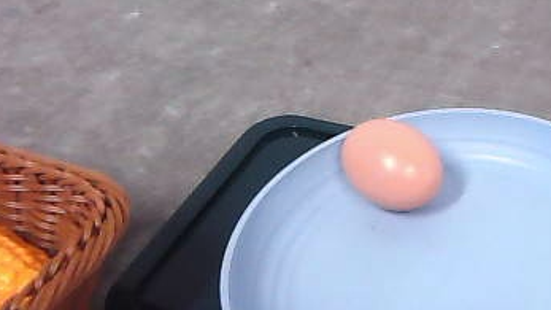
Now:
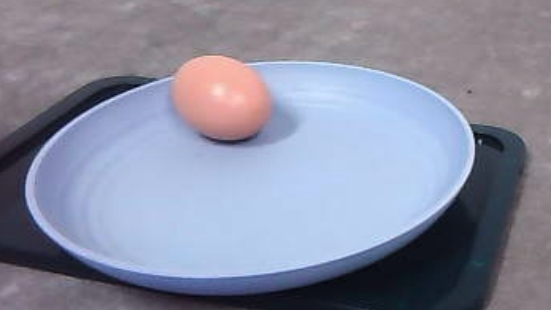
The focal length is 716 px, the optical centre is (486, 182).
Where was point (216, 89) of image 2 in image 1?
[388, 161]
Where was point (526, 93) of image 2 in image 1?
out of view
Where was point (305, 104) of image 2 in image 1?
[471, 155]
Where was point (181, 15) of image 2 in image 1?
[325, 18]
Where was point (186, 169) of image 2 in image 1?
[363, 248]
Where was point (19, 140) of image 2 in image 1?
[198, 208]
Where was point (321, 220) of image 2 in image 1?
out of view
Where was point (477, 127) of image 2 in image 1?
out of view
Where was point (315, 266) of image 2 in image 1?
out of view
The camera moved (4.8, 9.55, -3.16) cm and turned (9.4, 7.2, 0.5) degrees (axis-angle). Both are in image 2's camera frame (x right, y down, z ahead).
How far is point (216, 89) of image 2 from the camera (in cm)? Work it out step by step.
In image 1: (388, 161)
Lens distortion: small
Corrected for the turn = (388, 161) rotated by (-9.4, -7.2, -0.5) degrees = (293, 282)
Disparity in y = 282 − 89 = 193 px
Pixels from centre = 282 − 182 = 100 px
Depth = (focal length × move down − pixels from centre × move ahead) ÷ disparity = (716 × 9.55 − 100 × (-3.16)) ÷ 193 = (6837.8 − (-316)) ÷ 193 = 7153.8 ÷ 193 = 37.1 cm
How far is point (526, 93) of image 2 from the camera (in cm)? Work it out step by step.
In image 1: out of view, so can't triangulate
Estimated depth ≈ 47.7 cm
